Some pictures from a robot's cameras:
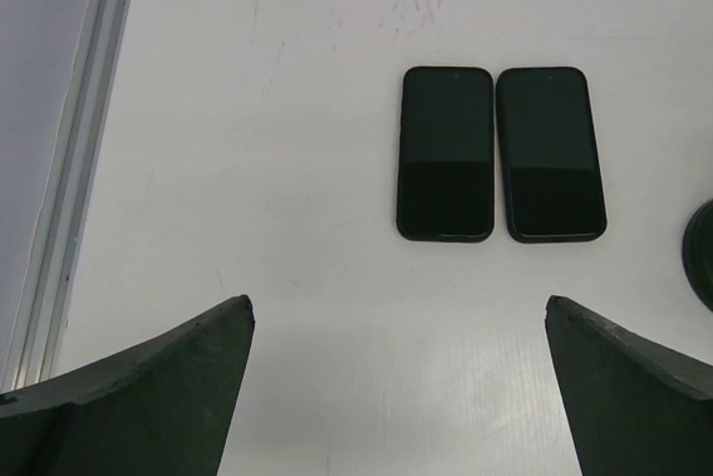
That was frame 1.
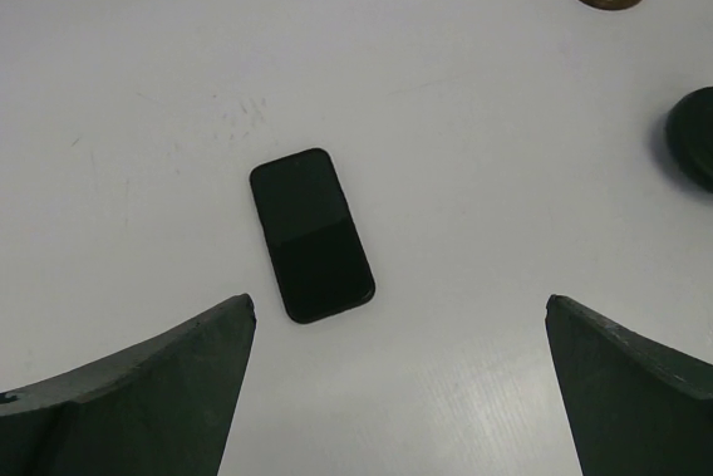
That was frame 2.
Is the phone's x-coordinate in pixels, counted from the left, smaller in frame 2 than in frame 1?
yes

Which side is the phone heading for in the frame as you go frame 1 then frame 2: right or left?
left

